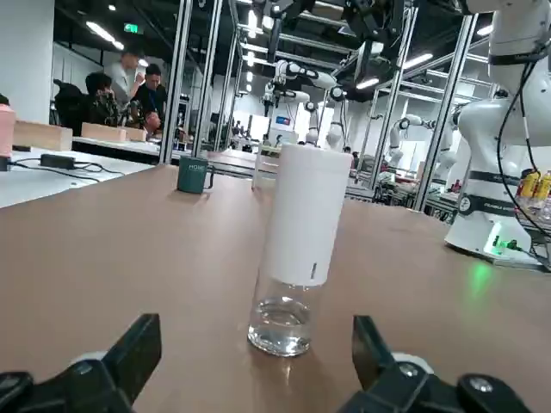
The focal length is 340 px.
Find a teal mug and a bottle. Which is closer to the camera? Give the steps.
Teal mug: pixel (194, 168), depth ≈ 93.4 cm
Bottle: pixel (312, 174), depth ≈ 25.1 cm
Compare the depths: 25.1 < 93.4
Closer: bottle
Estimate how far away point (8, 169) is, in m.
0.82
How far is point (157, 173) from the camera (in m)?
1.20
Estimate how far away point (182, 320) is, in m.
0.32
